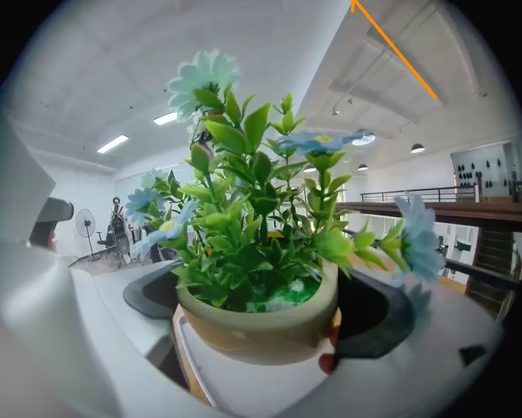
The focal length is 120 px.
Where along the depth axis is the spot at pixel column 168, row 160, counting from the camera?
2.89 m.
